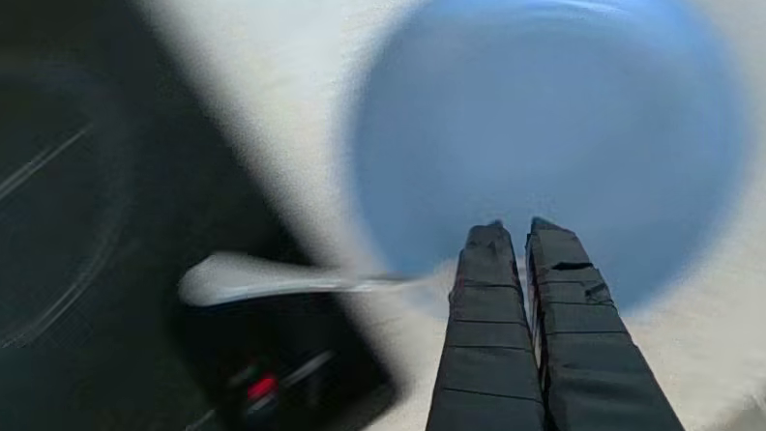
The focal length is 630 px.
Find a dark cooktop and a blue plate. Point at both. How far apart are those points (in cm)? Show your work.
Dark cooktop: at (79, 416), depth: about 35.3 cm
Blue plate: at (547, 101), depth: about 34.8 cm
Gap across the image: about 31.5 cm
Depth gap = 35.3 - 34.8 = 0.5 cm
Straight-line distance = sqrt(gap across the image^2 + depth gap^2) = sqrt(31.5^2 + 0.5^2) = 31.5 cm
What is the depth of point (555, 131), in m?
0.34
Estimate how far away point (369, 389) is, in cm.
32.8
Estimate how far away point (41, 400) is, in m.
0.36
